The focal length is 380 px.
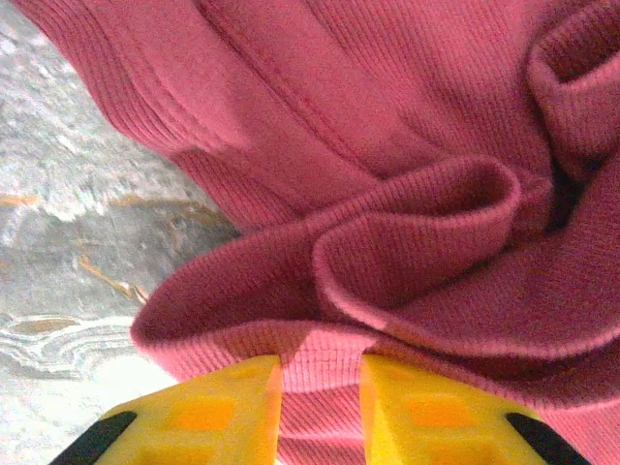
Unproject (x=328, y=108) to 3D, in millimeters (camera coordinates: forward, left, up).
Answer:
(93, -3, 31)

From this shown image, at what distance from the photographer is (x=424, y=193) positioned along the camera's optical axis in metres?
0.096

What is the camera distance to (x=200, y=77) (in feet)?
0.274

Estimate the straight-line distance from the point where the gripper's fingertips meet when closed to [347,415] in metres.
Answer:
0.012

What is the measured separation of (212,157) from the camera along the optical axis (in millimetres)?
92

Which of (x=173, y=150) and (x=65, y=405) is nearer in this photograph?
(x=173, y=150)

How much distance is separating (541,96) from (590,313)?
0.183 ft

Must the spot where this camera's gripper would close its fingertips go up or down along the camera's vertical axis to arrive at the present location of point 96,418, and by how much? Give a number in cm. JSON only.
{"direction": "down", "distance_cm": 2.3}

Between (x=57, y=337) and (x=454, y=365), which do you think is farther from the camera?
(x=57, y=337)

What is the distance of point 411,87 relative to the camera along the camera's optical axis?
0.100 m

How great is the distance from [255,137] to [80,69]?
4.1cm

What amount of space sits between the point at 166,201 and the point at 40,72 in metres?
0.039

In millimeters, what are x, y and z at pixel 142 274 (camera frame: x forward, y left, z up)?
(106, 48, -12)

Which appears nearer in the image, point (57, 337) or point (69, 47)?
point (69, 47)

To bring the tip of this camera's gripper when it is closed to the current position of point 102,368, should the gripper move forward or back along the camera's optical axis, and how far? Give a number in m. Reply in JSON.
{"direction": "forward", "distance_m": 0.020}

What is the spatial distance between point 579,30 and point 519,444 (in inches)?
3.93

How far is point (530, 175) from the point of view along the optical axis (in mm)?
106

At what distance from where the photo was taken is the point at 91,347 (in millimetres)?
110

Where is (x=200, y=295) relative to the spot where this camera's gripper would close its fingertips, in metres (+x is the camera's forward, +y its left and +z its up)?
(0.005, 0.031, 0.019)

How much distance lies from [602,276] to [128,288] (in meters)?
0.119

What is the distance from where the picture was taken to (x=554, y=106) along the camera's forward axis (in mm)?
97

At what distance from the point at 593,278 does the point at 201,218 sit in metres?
0.097

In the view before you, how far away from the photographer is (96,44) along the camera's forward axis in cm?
8.2

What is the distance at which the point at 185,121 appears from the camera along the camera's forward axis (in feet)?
0.278

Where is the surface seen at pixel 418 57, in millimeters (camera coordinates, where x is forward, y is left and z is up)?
(97, -27, 45)
